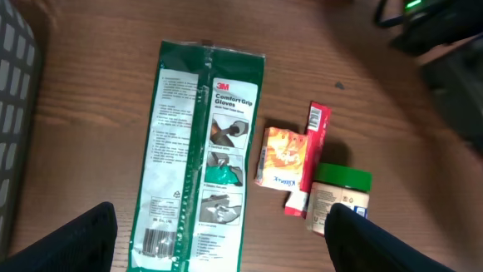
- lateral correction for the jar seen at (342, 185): right
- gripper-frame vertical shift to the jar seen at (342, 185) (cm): down: 13.0
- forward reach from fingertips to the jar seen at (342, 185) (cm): 17.6
